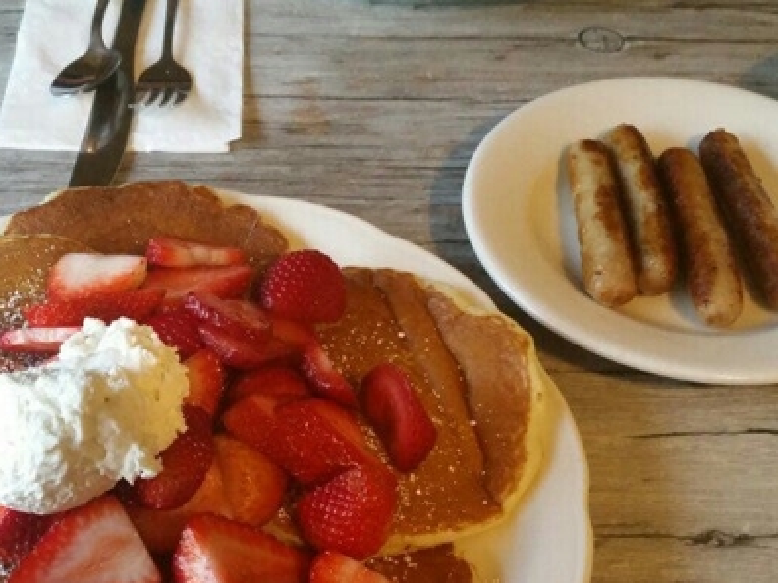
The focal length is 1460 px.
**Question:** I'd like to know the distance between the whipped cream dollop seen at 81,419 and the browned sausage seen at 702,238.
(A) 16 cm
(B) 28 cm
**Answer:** B

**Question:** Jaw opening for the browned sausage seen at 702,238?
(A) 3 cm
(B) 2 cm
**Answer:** B

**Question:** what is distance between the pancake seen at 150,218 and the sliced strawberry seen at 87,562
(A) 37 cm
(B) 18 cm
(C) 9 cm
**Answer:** B

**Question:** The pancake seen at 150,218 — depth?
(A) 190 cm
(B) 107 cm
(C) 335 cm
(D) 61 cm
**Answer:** D

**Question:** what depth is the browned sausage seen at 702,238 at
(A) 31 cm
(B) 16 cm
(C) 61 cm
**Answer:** C

